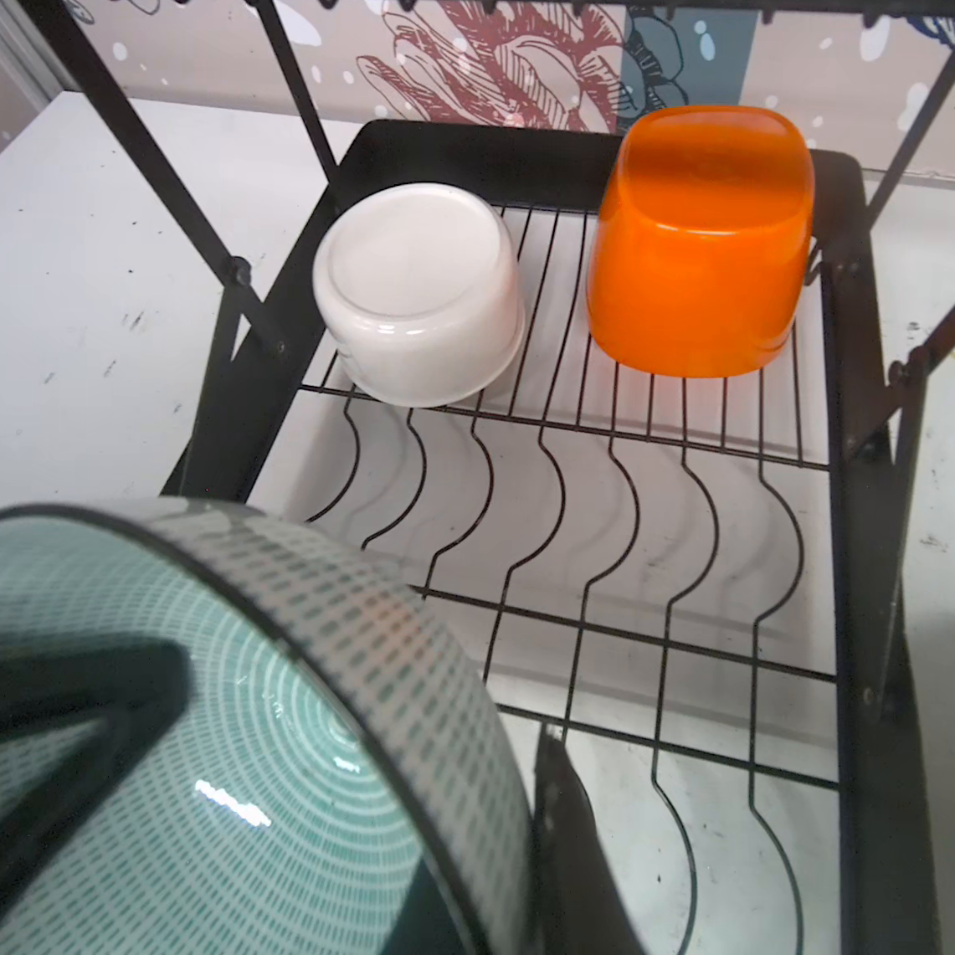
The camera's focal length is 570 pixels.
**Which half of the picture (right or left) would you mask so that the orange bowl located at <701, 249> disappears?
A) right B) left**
A

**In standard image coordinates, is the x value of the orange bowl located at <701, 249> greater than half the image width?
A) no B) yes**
B

